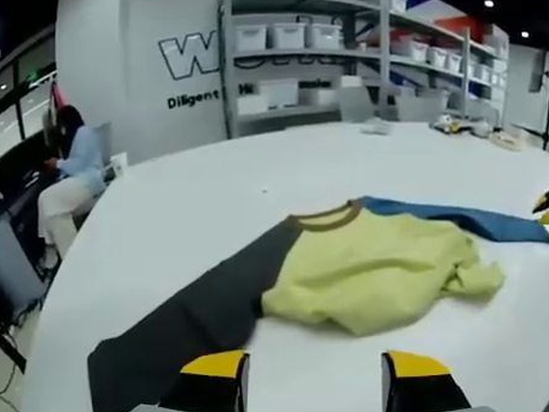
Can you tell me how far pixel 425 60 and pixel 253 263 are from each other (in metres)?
3.335

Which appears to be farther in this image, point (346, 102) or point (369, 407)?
point (346, 102)

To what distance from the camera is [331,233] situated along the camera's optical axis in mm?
392

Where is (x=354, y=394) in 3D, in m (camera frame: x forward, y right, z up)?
(0.176, 0.066, -0.164)

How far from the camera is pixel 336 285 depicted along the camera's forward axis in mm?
273

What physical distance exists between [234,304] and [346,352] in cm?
13.8

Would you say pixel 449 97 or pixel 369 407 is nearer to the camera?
pixel 369 407

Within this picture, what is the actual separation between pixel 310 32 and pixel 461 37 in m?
2.298

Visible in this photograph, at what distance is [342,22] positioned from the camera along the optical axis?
248.6 centimetres

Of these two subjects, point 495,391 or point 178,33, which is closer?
point 495,391

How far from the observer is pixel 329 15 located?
241.0 cm

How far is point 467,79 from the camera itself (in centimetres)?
252.8

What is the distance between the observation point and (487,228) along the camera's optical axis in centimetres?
34.1

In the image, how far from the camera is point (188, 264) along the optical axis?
0.371m

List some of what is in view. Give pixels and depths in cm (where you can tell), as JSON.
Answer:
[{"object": "person", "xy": [74, 177]}, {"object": "blue sleeve", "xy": [466, 220], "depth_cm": 37.2}, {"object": "dark grey sleeve", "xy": [184, 324], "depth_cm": 26.7}, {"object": "white table", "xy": [221, 201], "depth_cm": 54.4}]

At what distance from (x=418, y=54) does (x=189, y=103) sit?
258.9 cm

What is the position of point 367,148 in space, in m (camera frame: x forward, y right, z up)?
(0.810, 0.299, 0.195)

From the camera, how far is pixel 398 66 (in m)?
2.876
